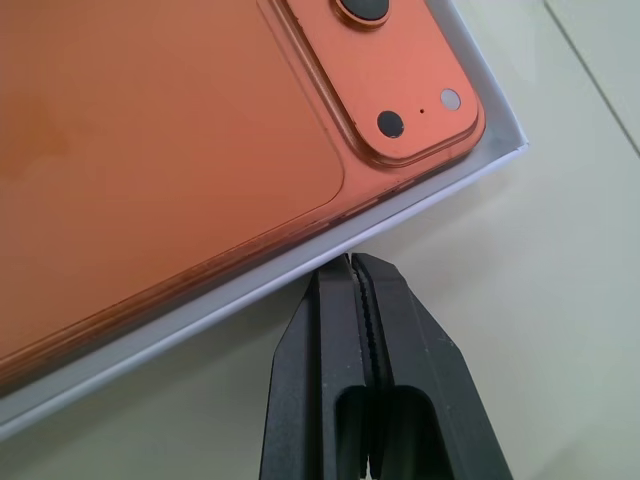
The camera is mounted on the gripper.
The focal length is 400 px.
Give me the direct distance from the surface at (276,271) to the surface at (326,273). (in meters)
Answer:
0.011 meters
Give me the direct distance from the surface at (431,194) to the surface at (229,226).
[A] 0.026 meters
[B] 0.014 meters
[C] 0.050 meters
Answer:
C
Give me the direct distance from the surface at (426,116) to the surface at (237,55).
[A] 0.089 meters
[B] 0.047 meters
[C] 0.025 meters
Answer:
B
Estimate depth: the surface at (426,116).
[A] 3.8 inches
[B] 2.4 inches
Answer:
A
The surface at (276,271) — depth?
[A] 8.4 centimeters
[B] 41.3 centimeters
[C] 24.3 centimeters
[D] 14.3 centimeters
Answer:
A
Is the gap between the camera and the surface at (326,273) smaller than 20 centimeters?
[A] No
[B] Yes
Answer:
B
